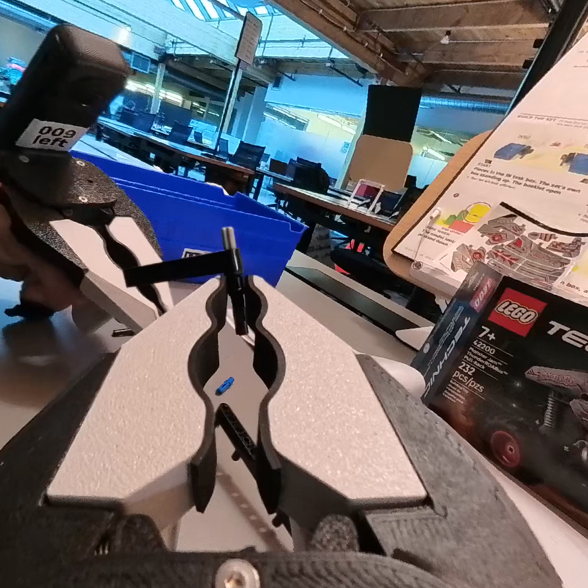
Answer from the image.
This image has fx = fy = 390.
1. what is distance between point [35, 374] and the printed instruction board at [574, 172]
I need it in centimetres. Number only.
56.9
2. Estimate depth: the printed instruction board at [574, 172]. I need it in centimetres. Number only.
49.1
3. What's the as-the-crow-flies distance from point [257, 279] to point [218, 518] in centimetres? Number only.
13.5
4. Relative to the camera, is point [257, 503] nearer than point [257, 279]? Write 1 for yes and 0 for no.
0
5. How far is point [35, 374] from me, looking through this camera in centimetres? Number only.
22.7
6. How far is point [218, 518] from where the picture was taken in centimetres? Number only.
18.6
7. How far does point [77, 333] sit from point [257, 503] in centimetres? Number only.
19.3
